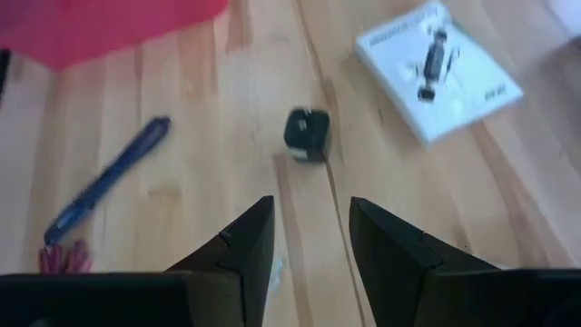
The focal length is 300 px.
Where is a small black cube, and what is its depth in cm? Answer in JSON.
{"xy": [308, 133], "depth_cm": 22.0}
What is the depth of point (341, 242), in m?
0.226
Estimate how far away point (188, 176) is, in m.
0.271
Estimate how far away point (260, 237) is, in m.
0.075
